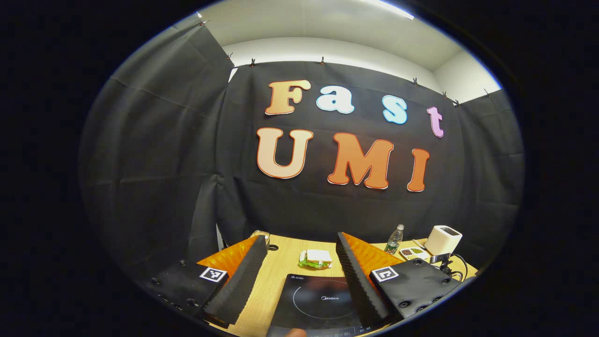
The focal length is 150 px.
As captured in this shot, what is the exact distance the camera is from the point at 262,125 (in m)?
0.832

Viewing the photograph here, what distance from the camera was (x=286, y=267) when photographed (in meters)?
0.474

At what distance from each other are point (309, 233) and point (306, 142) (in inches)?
23.92

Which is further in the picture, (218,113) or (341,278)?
(218,113)

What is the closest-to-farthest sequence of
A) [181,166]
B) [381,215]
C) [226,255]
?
1. [226,255]
2. [181,166]
3. [381,215]

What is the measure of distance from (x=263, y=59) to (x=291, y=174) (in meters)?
1.071

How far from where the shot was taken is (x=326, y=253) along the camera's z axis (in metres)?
0.563

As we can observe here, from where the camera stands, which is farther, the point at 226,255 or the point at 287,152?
the point at 287,152

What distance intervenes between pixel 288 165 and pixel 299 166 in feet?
0.196

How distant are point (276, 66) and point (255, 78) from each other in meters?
0.182

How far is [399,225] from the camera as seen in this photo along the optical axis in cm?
51.3

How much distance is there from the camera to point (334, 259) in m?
0.558

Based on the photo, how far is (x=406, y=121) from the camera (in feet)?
2.306

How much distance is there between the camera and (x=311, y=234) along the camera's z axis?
820 millimetres

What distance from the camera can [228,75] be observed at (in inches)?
32.26

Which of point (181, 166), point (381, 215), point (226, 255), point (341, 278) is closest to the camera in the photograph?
point (226, 255)

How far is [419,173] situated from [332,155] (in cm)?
57.6

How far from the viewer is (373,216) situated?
28.70 inches

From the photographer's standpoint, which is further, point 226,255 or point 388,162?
point 388,162

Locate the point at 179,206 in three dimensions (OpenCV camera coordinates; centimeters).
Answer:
(-55.6, 19.3, 51.9)

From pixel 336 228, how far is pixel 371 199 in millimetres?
275

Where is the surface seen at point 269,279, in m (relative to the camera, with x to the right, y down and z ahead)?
(-0.103, 0.437, 0.386)

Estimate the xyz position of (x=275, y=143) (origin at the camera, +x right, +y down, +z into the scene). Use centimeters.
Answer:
(-12.7, -16.6, 82.1)
